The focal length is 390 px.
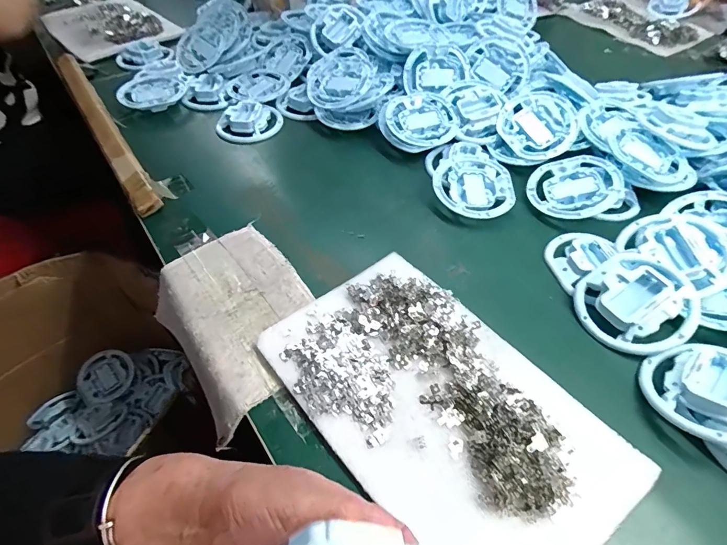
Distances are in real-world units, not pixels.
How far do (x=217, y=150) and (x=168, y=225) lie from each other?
0.17 meters

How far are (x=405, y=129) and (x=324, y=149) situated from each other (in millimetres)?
128

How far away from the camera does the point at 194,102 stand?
2.319 feet

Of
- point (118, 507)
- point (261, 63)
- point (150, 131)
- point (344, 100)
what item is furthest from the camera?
point (261, 63)

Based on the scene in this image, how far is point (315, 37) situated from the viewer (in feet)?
2.36

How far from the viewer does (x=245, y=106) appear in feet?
2.17

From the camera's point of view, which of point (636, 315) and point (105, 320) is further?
point (105, 320)

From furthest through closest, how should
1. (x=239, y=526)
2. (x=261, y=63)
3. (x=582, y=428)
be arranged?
(x=261, y=63) → (x=582, y=428) → (x=239, y=526)

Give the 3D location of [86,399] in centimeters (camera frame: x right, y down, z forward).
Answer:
(-59.3, 27.2, 83.8)

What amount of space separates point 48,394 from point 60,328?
0.661ft

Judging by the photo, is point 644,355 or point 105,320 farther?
point 105,320

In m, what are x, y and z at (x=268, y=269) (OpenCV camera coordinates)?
(-0.107, -0.004, 0.442)

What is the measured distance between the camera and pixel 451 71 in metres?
0.64

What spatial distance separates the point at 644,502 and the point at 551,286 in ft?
0.69

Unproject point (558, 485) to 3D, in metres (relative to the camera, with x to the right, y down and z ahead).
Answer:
(0.150, 0.163, 0.300)

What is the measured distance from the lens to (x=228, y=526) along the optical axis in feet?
0.77

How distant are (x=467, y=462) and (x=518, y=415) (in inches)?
2.32

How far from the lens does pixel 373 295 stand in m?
0.40

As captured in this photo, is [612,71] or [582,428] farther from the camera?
[612,71]

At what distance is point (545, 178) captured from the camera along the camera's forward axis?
535mm

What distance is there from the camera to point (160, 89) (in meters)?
0.75

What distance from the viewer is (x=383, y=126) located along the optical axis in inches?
23.06

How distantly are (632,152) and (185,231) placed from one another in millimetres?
599
